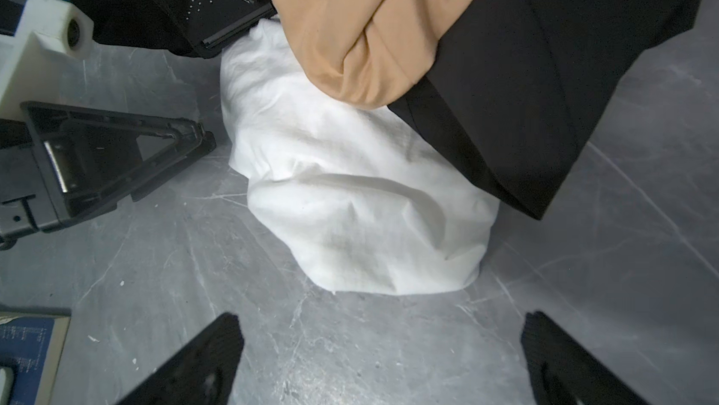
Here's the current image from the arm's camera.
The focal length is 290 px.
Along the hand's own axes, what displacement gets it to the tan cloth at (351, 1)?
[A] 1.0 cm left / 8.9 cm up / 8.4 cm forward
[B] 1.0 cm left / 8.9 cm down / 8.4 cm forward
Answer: [A]
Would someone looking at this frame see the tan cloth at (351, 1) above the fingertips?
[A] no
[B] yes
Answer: [B]
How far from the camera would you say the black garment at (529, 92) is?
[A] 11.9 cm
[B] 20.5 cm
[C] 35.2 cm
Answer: [A]
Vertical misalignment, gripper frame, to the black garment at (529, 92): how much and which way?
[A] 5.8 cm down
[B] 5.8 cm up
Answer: [B]
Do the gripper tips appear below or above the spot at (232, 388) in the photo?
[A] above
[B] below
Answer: [A]
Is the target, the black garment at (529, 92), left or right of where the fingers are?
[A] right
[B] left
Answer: [A]
